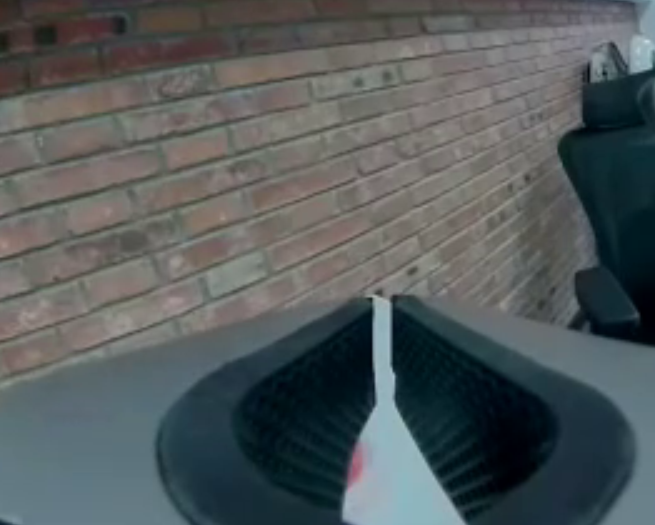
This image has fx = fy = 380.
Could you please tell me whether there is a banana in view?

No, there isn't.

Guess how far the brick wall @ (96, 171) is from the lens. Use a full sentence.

The scene depth at the brick wall @ (96, 171) is 541 millimetres.

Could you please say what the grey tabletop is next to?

The grey tabletop is next to a brick wall.

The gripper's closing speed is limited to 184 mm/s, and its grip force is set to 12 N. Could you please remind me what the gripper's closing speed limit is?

The gripper's closing speed limit is 184 mm/s.

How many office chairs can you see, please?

One.

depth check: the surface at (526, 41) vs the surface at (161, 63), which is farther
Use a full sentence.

When the surface at (526, 41) and the surface at (161, 63) are compared by camera distance, the farther is the surface at (526, 41).

